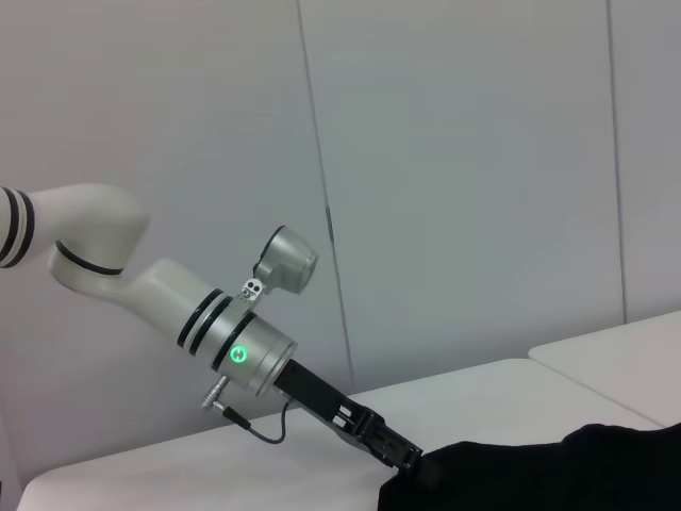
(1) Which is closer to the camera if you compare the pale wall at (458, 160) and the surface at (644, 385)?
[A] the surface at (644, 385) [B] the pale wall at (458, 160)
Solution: A
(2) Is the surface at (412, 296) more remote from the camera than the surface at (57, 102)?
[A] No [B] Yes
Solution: B
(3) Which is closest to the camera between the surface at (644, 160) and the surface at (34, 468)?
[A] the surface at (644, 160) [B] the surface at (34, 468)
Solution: B
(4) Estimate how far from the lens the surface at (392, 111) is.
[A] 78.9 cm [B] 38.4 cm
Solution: A
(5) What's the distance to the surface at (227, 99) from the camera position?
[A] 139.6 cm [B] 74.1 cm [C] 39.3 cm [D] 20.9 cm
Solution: B
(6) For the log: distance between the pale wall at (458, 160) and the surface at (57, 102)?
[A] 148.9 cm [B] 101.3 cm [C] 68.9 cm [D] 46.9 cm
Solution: D
